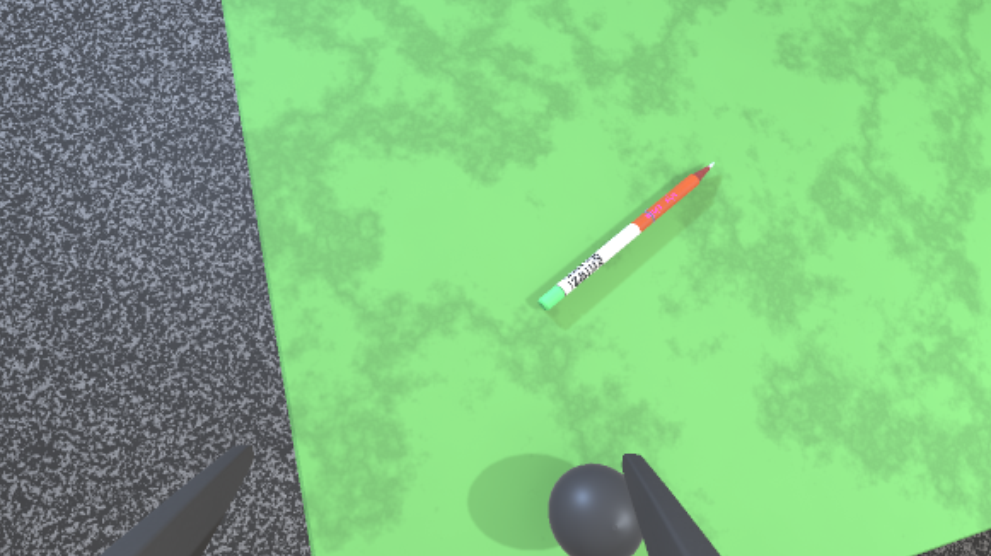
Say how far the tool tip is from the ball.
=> 4 inches
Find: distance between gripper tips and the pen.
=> 6 inches
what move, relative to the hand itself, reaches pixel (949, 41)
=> right 12 inches, then up 5 inches, then forward 10 inches
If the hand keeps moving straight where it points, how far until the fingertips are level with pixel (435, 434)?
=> 4 inches
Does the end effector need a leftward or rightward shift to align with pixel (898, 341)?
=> right
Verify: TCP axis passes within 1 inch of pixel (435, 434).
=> nope
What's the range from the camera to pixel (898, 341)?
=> 10 inches
